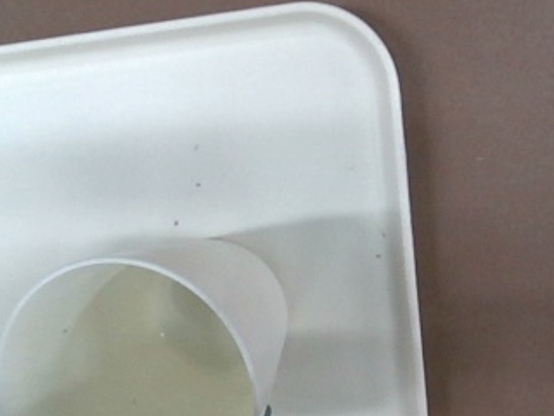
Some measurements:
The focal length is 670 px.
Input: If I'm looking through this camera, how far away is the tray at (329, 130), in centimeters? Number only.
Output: 24.1
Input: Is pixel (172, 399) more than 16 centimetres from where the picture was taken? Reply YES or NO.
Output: YES
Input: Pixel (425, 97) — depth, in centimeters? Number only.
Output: 23.6
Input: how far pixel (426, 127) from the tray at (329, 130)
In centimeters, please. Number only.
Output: 3.5
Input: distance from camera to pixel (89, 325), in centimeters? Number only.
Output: 23.0
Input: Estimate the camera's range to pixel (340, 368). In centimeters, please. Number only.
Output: 25.3
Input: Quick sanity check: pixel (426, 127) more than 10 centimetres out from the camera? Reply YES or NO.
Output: YES
